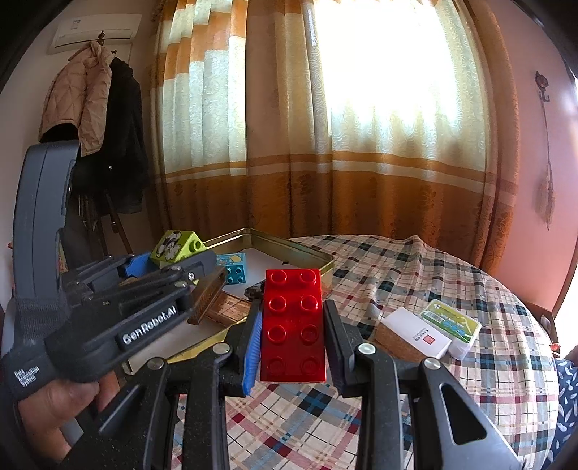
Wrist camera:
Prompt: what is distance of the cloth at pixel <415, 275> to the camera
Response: Looks like 12.8 inches.

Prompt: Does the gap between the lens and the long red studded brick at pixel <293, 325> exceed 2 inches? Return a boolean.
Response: true

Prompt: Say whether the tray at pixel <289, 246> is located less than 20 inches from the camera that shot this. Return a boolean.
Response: true

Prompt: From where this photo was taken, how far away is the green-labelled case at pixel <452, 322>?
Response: Estimated at 7.5 inches.

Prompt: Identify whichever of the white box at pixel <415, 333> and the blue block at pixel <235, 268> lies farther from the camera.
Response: The more distant is the blue block.

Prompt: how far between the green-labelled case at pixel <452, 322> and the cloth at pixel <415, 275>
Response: Straight line: 5.6 inches.

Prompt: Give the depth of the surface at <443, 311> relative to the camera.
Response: The surface at <443, 311> sits about 8.2 inches away.

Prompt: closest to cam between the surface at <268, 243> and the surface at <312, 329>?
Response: The surface at <312, 329> is closer.

